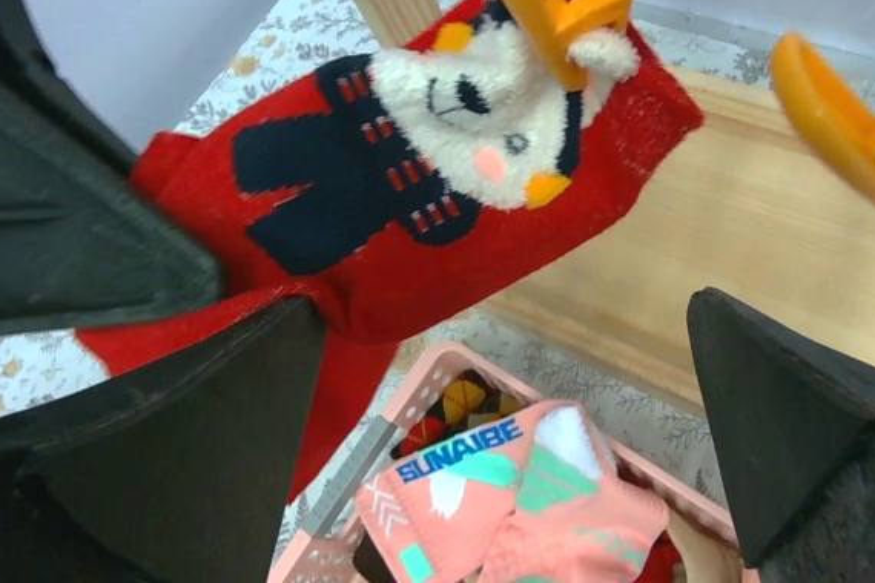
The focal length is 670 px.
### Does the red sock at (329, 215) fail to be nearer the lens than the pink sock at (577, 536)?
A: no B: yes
A: no

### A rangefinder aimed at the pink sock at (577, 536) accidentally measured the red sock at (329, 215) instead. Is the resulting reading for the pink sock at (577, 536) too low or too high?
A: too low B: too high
A: too low

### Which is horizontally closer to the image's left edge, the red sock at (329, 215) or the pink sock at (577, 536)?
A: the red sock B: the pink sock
A: the red sock

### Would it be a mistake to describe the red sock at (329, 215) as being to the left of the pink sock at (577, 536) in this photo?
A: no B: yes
A: no

